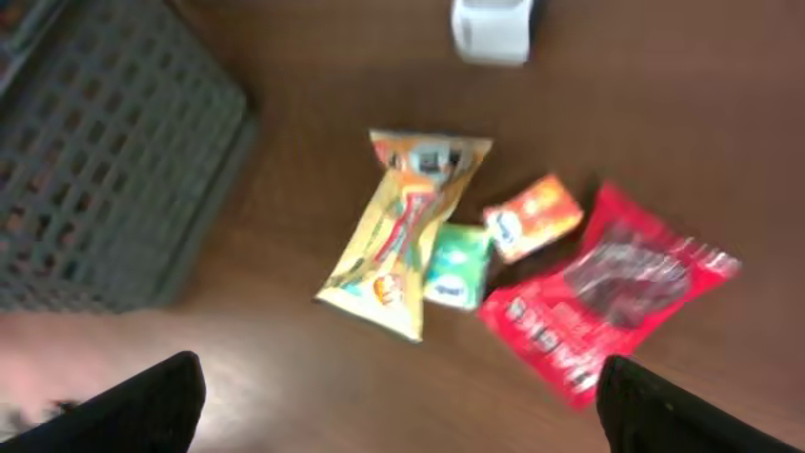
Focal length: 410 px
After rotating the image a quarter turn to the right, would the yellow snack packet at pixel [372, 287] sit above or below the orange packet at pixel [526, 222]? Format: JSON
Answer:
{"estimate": "above"}
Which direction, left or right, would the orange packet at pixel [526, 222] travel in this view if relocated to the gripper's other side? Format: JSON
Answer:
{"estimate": "left"}
